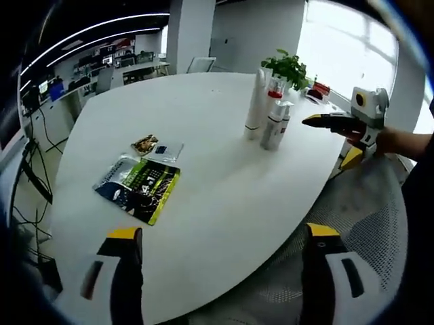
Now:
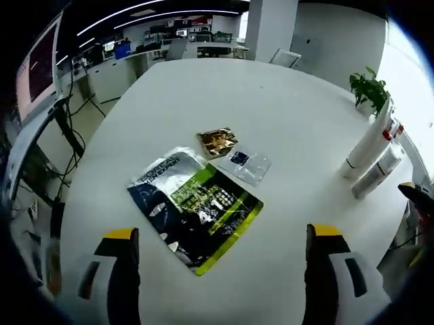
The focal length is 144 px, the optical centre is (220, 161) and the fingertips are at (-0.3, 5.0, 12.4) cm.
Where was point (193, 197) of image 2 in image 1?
[136, 179]
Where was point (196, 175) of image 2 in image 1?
[135, 167]
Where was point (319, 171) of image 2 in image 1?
[224, 141]
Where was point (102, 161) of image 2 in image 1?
[72, 184]
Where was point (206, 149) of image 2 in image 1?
[138, 151]
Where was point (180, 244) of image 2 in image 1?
[135, 209]
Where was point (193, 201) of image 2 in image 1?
[136, 181]
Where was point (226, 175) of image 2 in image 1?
[154, 161]
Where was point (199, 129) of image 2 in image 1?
[132, 141]
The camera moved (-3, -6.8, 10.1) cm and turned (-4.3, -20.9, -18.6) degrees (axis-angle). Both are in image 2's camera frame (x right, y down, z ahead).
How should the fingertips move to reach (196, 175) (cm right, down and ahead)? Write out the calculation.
Same point in image 1: (135, 167)
Lens distortion: too large to triangulate
Depth by eye ≈ 19.7 cm
Right of the camera = (x − centre x) × depth / focal length = (196 − 220) × 19.7 / 144 = -3.3 cm
Down from the camera = (y − centre y) × depth / focal length = (175 − 161) × 19.7 / 144 = 1.9 cm
Offset = (right, down, depth) − fingertips = (-3.3, 1.9, 19.7) − (-0.3, 5.0, 12.4) = (-3.0, -3.1, 7.3) cm
Between the fingers? no
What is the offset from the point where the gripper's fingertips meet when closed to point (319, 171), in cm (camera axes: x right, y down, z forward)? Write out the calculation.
Same point in image 1: (224, 141)
Lens distortion: too large to triangulate
Depth by eye ≈ 21.6 cm
Right of the camera ≈ 18.1 cm
Down from the camera ≈ 1.8 cm
Offset = (right, down, depth) − fingertips = (18.1, 1.8, 21.6) − (-0.3, 5.0, 12.4) = (18.4, -3.2, 9.2) cm
Between the fingers? no
